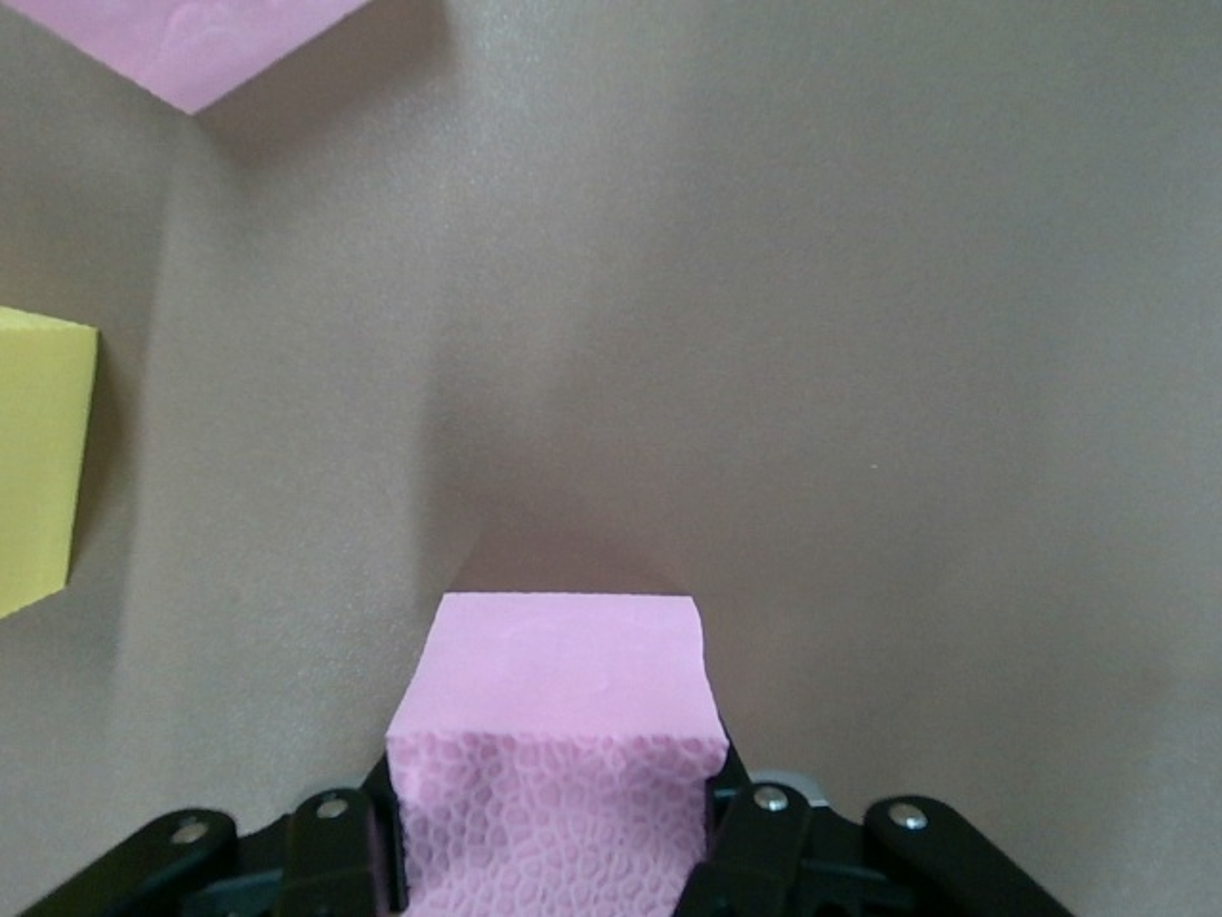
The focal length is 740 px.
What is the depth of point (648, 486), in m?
0.174
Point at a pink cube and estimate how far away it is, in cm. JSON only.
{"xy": [189, 37], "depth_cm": 13.3}
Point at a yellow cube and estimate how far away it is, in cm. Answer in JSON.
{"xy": [37, 459], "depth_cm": 15.1}
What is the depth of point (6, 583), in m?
0.149
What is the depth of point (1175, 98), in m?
0.163
